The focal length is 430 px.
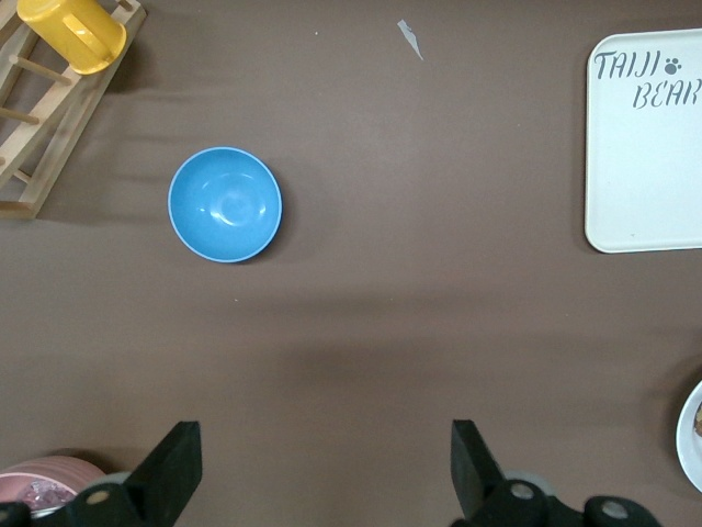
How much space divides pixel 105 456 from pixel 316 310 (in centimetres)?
37.2

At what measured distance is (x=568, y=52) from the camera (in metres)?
0.52

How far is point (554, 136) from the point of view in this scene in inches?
21.02

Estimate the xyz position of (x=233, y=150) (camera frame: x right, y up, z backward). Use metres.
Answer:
(-0.142, 0.137, -0.495)

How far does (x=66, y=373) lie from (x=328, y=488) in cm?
40.0

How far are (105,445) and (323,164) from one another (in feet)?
1.64

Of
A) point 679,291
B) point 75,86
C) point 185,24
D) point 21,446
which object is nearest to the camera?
point 75,86

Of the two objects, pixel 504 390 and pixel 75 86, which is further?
pixel 504 390

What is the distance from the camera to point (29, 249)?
1.851 ft

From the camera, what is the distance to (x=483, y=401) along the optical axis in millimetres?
581

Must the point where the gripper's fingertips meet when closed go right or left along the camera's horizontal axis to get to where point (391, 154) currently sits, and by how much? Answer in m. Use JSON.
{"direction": "right", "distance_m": 0.056}

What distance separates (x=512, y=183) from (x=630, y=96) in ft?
0.58

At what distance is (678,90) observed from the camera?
0.52 metres

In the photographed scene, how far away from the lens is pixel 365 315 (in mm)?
568

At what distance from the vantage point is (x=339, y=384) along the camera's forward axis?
58.1cm

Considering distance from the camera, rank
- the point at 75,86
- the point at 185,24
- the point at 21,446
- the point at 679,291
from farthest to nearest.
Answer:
the point at 21,446 → the point at 679,291 → the point at 185,24 → the point at 75,86

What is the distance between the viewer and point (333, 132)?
53.7cm

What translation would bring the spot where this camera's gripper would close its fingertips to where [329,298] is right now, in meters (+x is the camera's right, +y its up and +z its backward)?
(-0.023, 0.023, -0.401)

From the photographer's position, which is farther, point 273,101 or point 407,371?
point 407,371

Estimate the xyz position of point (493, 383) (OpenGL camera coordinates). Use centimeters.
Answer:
(18.8, -15.7, -57.7)

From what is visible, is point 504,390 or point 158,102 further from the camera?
point 504,390

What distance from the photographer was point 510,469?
1.946 feet

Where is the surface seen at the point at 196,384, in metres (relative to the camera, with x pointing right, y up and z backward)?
(-0.218, -0.161, -0.584)

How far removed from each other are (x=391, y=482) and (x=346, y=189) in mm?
413

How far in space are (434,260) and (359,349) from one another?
6.14 inches

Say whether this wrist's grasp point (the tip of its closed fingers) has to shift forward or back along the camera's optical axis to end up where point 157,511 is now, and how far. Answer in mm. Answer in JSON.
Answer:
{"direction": "back", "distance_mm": 47}

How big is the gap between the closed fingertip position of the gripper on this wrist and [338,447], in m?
0.47
